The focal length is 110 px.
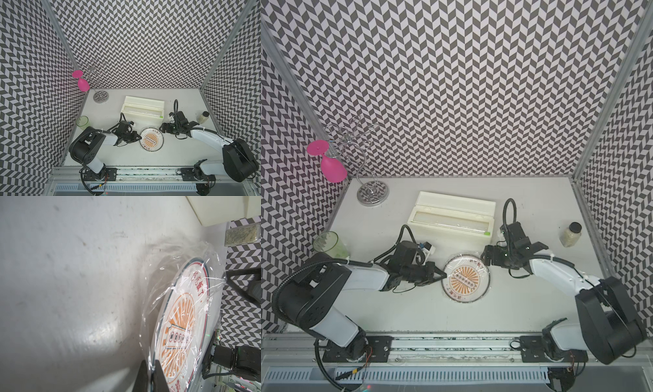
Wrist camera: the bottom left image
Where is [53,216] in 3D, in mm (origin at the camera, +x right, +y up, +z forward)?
(-30, 28, 45)

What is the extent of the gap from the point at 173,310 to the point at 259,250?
648 mm

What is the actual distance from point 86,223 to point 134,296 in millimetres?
49

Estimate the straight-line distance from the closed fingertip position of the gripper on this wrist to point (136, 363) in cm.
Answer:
0.5

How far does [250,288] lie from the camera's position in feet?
0.44

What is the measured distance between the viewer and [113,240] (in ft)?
0.21

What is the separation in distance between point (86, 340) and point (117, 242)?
0.06 metres

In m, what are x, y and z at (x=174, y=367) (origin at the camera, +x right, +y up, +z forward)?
(0.057, -0.088, 0.135)

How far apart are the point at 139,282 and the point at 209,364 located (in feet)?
1.38

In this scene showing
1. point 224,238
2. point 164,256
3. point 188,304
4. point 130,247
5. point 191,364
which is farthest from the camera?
point 224,238

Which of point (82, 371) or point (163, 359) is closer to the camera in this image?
point (82, 371)

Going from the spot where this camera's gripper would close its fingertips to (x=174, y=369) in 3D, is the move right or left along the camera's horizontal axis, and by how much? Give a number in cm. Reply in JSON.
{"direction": "right", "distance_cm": 4.9}

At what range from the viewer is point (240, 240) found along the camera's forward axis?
337 millimetres

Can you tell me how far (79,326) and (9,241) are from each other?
38 mm

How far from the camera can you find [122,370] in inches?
3.32

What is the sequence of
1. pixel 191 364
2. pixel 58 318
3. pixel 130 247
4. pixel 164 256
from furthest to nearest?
pixel 191 364, pixel 164 256, pixel 130 247, pixel 58 318

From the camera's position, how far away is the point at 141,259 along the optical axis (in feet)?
0.27

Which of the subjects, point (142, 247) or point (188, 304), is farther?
point (188, 304)

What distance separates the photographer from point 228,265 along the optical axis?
530 millimetres

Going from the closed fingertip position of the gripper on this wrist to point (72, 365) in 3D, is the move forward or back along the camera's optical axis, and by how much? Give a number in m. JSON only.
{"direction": "back", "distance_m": 0.037}

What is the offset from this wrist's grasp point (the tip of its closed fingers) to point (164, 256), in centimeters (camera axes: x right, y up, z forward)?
(2.6, 8.6, 0.9)

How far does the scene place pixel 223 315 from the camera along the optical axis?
1.946ft

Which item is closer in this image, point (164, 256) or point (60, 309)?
point (60, 309)

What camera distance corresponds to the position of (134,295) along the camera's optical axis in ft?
0.26

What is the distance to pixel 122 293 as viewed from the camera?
7.3 cm

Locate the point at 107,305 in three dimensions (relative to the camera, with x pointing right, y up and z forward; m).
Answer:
(-0.013, -0.006, 0.066)

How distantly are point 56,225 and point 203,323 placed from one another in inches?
9.78
